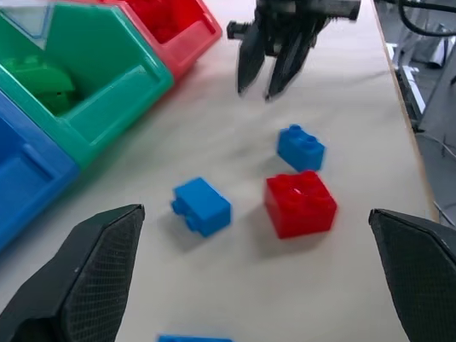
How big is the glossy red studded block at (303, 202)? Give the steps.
Real span ≈ 3.8 cm
Edge pixels: (267, 209), (331, 197)
Apparent span = √((331 − 267)² + (209 − 197)²) = 65 px
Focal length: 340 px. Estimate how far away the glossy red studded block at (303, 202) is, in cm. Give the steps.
Distance from the camera = focal length × real span / apparent span = 340 × 3.8 / 65 = 19.9 cm
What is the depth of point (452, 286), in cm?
6.6
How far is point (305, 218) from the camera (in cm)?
18.2
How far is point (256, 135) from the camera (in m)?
0.259
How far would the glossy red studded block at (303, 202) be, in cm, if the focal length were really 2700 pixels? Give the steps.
Distance from the camera = focal length × real span / apparent span = 2700 × 3.8 / 65 = 157.8 cm
